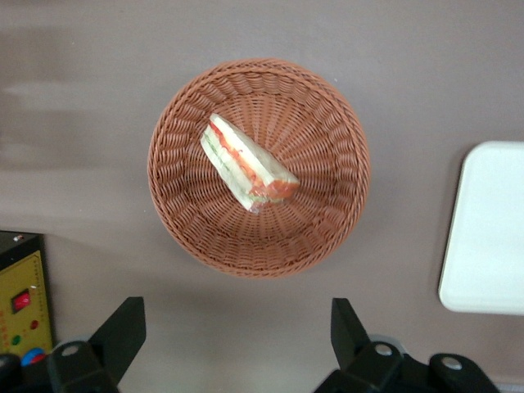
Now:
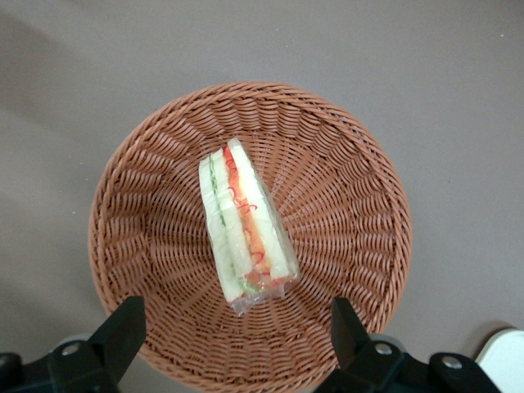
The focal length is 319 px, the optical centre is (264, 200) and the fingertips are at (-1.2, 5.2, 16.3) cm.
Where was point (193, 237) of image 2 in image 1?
[222, 190]
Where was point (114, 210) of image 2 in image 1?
[165, 195]
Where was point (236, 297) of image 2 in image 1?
[251, 206]
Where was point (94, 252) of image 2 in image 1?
[168, 225]
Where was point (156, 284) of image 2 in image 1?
[215, 230]
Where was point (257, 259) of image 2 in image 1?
[253, 179]
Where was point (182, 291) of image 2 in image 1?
[233, 227]
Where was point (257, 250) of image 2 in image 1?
[251, 174]
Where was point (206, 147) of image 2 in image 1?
[200, 128]
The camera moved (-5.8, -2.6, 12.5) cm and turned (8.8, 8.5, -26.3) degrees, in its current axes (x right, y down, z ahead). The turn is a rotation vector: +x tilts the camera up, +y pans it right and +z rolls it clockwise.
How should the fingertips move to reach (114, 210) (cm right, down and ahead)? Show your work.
In image 1: (165, 195)
Lens distortion: small
Corrected for the turn = (165, 195) rotated by (-8.8, -8.5, 26.3) degrees = (114, 187)
Disparity in y = 187 - 210 = -23 px
Pixels from centre = 187 - 200 = -13 px
Depth = (focal length * move down - pixels from centre * move ahead) / disparity = (319 * (-2.6) - (-13) * 12.5) / (-23) = (-829.4 - (-162.5)) / (-23) = -666.9 / (-23) = 29.0 cm
Right of the camera ≈ -13.8 cm
Down from the camera ≈ 0.8 cm
Offset = (right, down, depth) - fingertips = (-13.8, 0.8, 29.0) - (-1.2, 5.2, 16.3) = (-12.6, -4.4, 12.7) cm
Would closing now pinch that exact spot? no
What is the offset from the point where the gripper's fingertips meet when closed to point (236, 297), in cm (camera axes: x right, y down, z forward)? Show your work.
In image 1: (251, 206)
Lens distortion: small
Corrected for the turn = (251, 206) rotated by (-8.8, -8.5, 26.3) degrees = (191, 237)
Disparity in y = 237 - 297 = -60 px
Pixels from centre = 237 - 200 = 37 px
Depth = (focal length * move down - pixels from centre * move ahead) / disparity = (319 * (-2.6) - 37 * 12.5) / (-60) = (-829.4 - 462.5) / (-60) = -1291.9 / (-60) = 21.5 cm
Right of the camera = (x - centre x) * depth / focal length = (236 - 264) * 21.5 / 319 = -1.9 cm
Down from the camera = (y - centre y) * depth / focal length = (297 - 200) * 21.5 / 319 = 6.5 cm
Offset = (right, down, depth) - fingertips = (-1.9, 6.5, 21.5) - (-1.2, 5.2, 16.3) = (-0.7, 1.3, 5.2) cm
Would closing now pinch that exact spot? no
